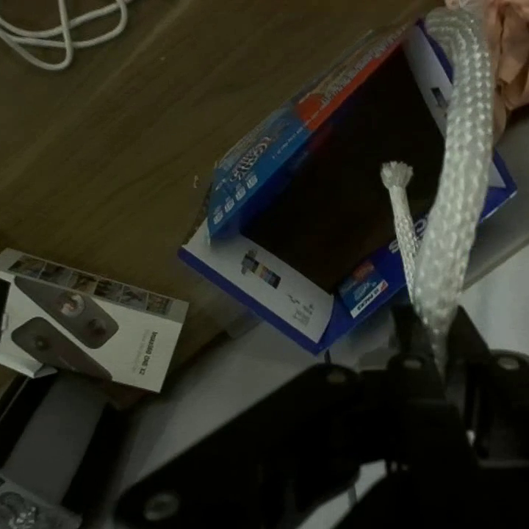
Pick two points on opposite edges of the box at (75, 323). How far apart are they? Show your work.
Actual span ≈ 12.2 cm
Endpoints: (62, 367), (90, 274)
Span in pixels = √((90 - 62)² + (367 - 274)²) = 97 px
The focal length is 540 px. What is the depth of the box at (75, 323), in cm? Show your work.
Distance = focal length · actual span / span in pixels = 540 · 12.2 / 97 = 67.9 cm
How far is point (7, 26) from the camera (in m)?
0.568
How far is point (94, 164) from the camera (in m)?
0.641
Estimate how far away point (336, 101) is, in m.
0.417
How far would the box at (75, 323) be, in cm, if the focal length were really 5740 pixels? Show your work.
Distance = focal length · actual span / span in pixels = 5740 · 12.2 / 97 = 721.9 cm
